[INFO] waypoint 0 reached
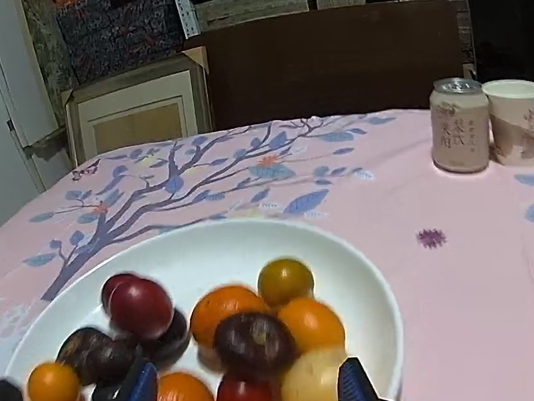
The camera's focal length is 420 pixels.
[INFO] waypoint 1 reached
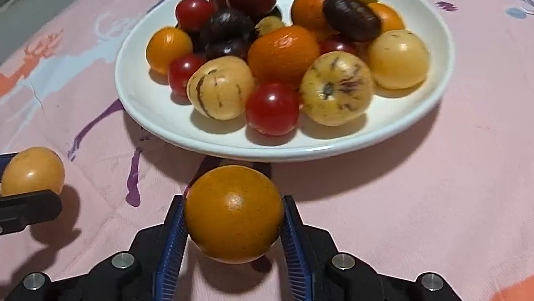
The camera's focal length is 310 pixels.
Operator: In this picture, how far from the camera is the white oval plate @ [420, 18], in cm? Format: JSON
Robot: {"result_cm": 20}
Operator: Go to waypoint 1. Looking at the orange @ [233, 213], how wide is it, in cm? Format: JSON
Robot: {"result_cm": 4}
